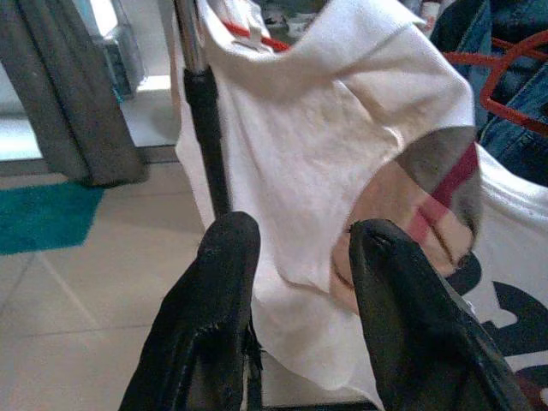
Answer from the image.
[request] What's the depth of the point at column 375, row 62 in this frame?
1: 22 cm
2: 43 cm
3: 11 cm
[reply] 1: 22 cm
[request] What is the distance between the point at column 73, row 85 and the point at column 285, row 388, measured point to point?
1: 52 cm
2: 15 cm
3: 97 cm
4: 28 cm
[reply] 3: 97 cm
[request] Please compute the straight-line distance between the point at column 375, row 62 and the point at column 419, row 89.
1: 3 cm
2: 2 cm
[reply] 1: 3 cm
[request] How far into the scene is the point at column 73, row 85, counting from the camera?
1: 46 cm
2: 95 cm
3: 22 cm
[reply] 2: 95 cm
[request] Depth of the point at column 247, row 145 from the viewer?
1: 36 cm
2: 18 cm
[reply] 1: 36 cm
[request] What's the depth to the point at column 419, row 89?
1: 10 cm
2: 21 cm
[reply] 2: 21 cm
